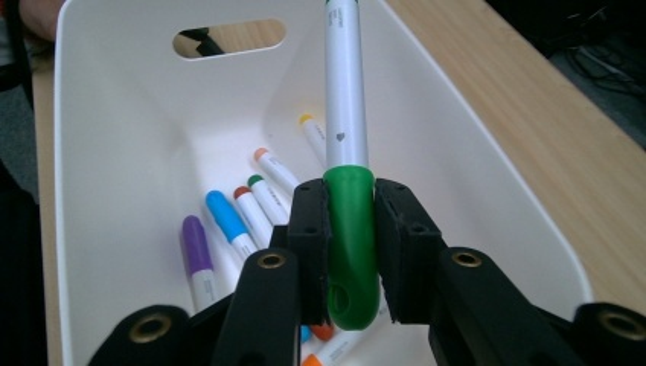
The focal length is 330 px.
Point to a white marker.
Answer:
(346, 115)

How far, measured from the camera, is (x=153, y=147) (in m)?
0.26

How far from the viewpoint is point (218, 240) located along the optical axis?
0.26m

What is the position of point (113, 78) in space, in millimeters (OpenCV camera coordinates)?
(-134, -67, 211)

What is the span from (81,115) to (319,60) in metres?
0.18

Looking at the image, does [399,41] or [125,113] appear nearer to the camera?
[399,41]

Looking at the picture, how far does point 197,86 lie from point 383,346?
0.793ft

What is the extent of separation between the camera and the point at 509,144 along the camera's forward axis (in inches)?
14.18

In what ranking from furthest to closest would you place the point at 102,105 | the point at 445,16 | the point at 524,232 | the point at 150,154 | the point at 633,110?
the point at 633,110
the point at 445,16
the point at 150,154
the point at 102,105
the point at 524,232

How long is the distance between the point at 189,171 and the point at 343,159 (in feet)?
0.69

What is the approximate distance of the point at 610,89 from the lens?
1486mm

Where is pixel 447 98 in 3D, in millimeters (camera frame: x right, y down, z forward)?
(66, -45, 176)

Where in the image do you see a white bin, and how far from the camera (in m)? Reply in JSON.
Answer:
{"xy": [474, 189], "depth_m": 0.175}

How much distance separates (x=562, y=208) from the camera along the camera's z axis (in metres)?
0.33

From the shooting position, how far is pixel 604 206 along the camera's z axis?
333 mm

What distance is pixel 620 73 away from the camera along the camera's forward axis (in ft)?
5.00

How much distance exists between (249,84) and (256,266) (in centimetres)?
23.8

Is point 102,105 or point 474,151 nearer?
point 474,151

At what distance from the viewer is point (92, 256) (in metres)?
0.13
